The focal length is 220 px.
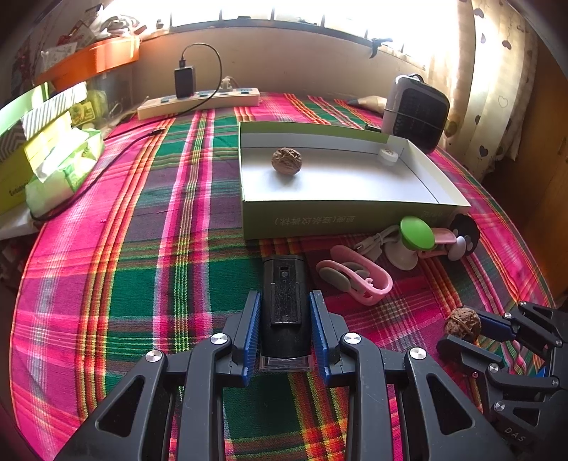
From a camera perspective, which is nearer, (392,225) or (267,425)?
(267,425)

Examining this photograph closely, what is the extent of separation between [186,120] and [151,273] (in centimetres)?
30.2

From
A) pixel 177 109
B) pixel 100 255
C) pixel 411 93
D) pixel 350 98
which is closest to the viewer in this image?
pixel 100 255

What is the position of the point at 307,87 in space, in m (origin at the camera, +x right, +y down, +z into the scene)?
(0.068, -0.447, 0.519)

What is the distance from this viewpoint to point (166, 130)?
279 millimetres

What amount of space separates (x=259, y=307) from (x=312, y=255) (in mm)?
62

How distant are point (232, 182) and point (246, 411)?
0.614ft

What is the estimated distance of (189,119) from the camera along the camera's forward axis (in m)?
0.315

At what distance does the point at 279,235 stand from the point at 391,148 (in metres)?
0.235

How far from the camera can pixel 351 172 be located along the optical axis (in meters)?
0.235

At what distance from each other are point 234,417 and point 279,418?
0.077ft

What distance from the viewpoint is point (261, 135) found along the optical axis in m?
0.235

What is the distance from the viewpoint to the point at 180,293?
0.416 feet

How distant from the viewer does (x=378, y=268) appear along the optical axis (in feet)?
0.440

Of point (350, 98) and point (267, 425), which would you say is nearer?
point (267, 425)

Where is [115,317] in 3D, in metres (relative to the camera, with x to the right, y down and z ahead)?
(-0.112, 0.050, 0.107)

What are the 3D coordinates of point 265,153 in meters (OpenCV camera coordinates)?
(-0.022, -0.102, 0.238)

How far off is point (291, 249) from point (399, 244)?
88 millimetres

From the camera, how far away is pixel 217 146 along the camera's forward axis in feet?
0.797

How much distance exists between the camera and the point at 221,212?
174 mm

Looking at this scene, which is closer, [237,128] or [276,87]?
[237,128]

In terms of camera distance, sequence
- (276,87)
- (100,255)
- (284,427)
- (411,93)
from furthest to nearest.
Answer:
(276,87), (411,93), (100,255), (284,427)

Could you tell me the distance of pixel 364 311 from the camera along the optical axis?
0.133 metres
